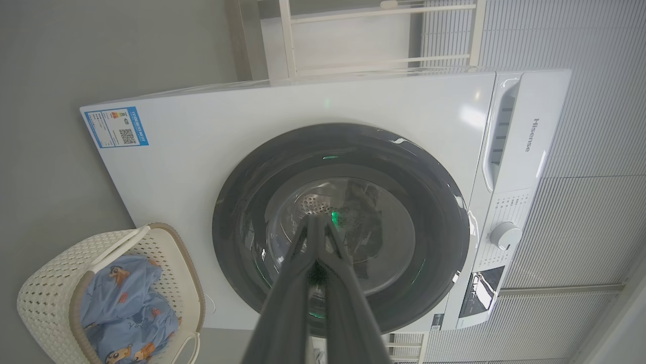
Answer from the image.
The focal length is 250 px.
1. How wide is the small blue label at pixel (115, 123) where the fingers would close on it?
roughly 2.6 inches
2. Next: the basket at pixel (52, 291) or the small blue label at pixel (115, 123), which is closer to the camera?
Pretty sure it's the basket.
